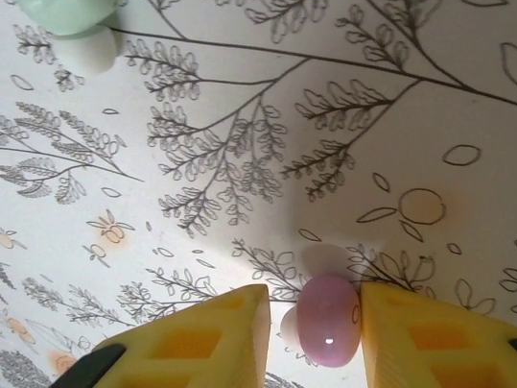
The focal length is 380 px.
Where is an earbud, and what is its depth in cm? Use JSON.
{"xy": [327, 323], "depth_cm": 8.6}
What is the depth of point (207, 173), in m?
0.09
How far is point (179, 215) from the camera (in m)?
0.10
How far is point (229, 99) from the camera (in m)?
0.08
